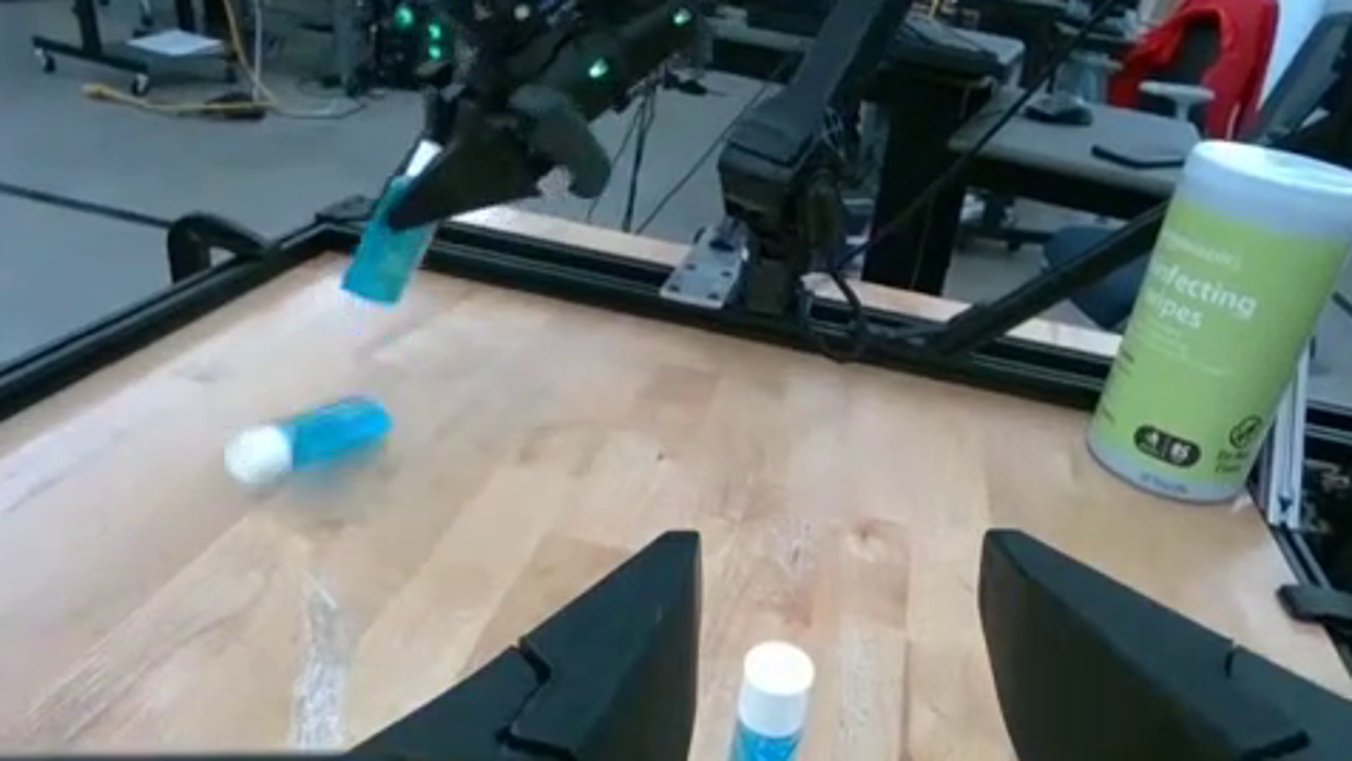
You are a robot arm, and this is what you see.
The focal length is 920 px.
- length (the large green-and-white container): 22.4 centimetres
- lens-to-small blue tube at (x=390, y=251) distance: 47.9 centimetres
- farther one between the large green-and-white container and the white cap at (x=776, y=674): The large green-and-white container
